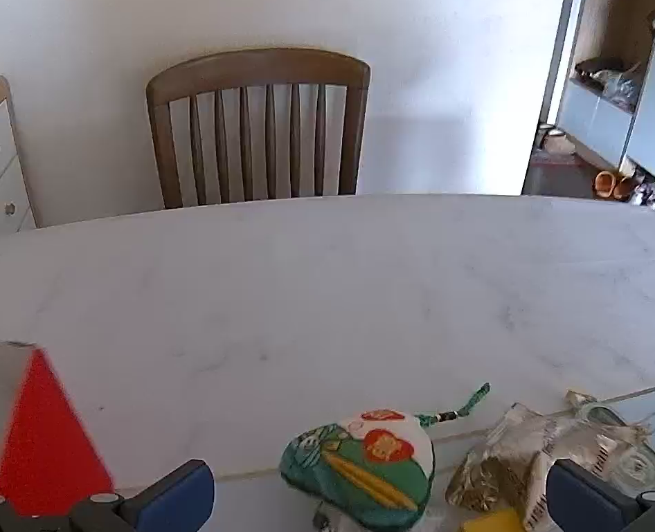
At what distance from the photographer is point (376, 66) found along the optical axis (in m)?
1.126

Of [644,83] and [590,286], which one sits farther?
[644,83]

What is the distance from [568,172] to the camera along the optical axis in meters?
2.544

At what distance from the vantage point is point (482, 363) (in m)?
0.345

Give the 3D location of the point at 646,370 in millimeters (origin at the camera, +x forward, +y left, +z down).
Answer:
(339, -245, 74)

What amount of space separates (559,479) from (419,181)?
1262 millimetres

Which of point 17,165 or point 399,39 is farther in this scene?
point 399,39

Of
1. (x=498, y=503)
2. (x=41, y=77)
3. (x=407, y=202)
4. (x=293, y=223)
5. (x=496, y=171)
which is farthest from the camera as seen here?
(x=496, y=171)

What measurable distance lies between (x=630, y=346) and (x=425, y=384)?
182mm

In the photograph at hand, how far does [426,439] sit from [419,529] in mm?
49

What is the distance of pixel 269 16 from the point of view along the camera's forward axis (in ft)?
3.305

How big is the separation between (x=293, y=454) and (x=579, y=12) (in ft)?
10.098

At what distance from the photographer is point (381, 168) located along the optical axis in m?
1.285

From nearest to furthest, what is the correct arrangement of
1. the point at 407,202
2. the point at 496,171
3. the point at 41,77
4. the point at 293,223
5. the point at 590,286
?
the point at 590,286, the point at 293,223, the point at 407,202, the point at 41,77, the point at 496,171

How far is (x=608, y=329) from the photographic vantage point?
0.378m

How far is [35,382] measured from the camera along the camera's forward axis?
18.6cm

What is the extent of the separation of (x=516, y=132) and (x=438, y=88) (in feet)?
0.899

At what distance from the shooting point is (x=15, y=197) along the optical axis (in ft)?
3.183

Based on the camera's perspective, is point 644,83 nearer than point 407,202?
No

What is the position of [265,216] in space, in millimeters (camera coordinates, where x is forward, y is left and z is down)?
(495, 59, -48)

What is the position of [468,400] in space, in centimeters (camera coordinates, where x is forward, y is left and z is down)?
(31.8, -9.1, 8.6)

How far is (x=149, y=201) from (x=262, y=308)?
2.918 feet

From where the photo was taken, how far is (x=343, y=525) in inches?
8.29
